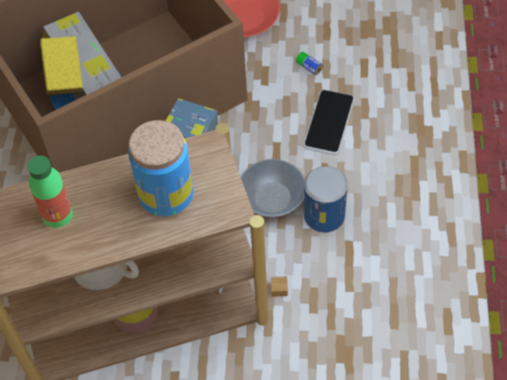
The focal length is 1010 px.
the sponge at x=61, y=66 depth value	5.9 ft.
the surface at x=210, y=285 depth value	5.1 ft.
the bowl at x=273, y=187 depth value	6.0 ft.
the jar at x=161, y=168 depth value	4.4 ft.
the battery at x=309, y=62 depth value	6.5 ft.
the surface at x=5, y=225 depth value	4.7 ft.
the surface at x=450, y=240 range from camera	5.8 ft.
